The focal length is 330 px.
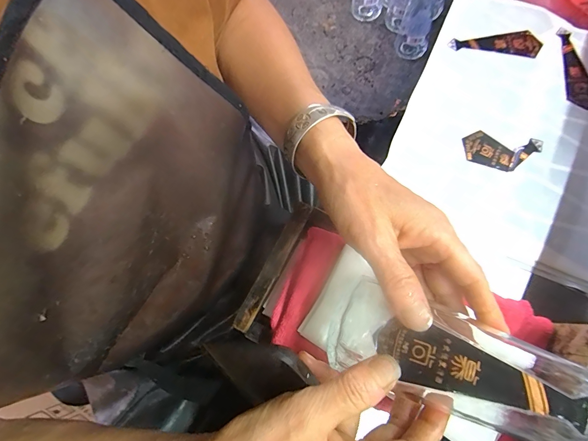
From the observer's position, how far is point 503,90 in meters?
0.36

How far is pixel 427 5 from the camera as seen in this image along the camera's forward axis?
0.65 metres

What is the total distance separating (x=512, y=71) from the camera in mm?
367

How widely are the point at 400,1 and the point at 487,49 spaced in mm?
417

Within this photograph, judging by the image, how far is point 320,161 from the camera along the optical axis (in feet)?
0.69

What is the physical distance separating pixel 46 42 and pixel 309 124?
139 millimetres

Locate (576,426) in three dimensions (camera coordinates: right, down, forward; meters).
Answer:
(0.132, 0.096, 0.148)

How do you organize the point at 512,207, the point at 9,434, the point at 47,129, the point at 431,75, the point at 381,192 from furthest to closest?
the point at 431,75 > the point at 512,207 > the point at 9,434 > the point at 381,192 > the point at 47,129

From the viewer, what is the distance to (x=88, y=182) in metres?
0.17

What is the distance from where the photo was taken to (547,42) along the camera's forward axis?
1.245 feet

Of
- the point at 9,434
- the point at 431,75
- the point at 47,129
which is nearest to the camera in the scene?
the point at 47,129

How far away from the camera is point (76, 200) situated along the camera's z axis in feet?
0.56

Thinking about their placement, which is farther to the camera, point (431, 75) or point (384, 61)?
point (384, 61)

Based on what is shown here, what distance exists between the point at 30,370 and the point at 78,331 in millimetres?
26

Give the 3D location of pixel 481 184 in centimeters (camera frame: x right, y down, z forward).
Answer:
(19.5, -3.8, 33.4)

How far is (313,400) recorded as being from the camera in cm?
16.7

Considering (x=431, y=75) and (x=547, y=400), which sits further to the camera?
(x=431, y=75)

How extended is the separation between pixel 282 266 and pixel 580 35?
456 mm

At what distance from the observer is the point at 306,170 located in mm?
239

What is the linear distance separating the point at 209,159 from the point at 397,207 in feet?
0.38

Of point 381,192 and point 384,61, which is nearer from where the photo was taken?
point 381,192

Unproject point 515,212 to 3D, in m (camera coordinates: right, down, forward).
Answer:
(0.225, -0.008, 0.324)
